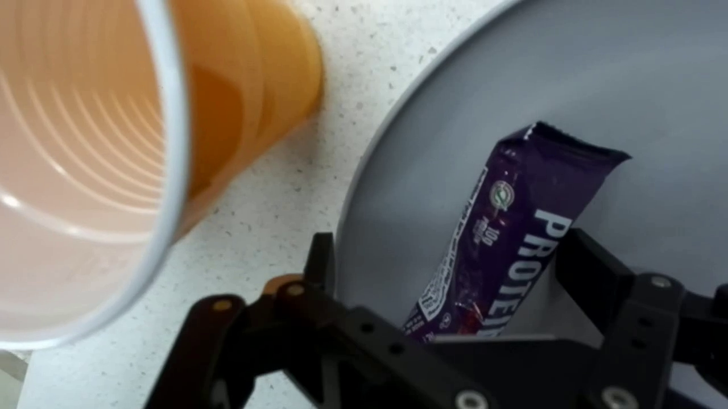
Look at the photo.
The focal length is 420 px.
Could you estimate how far the round grey plate located at column 392, row 228 is from the camera in cm?
17.6
Find out if the purple protein bar wrapper located at column 500, row 250 is farther than 20 cm from the camera
no
For this photo, is the spot at pixel column 139, row 58 or the spot at pixel column 210, row 155 closer to the camera?
spot at pixel column 210, row 155
